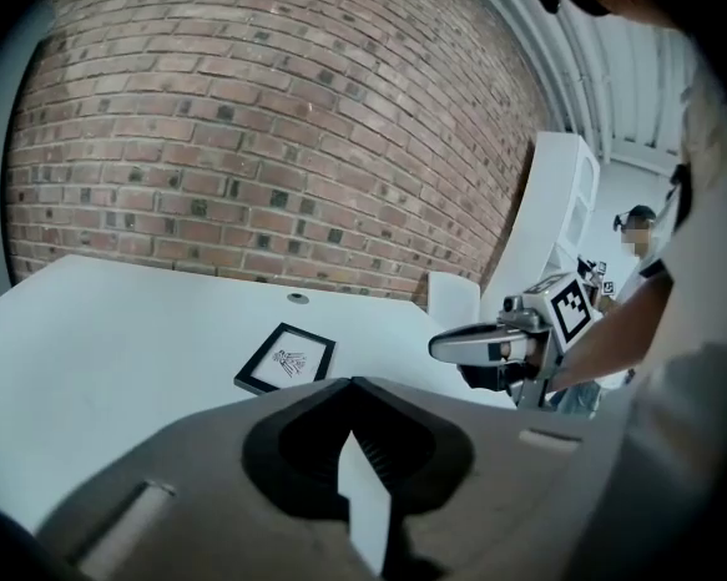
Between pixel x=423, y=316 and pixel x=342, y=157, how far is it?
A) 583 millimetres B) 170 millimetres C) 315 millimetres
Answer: A) 583 millimetres
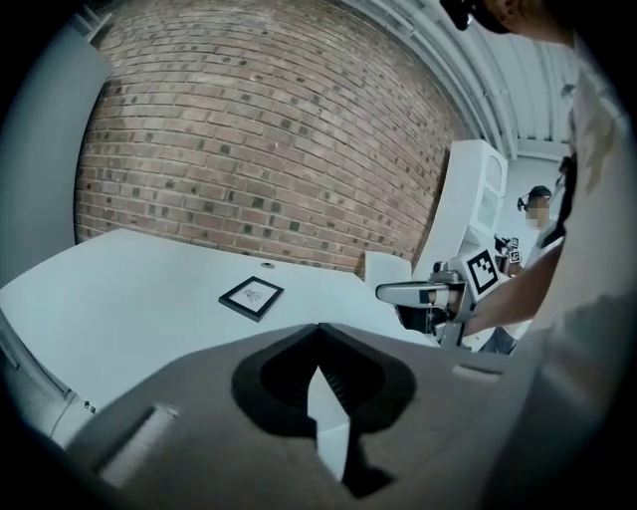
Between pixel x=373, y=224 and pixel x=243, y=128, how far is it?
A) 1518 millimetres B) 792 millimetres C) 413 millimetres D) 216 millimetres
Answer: B) 792 millimetres
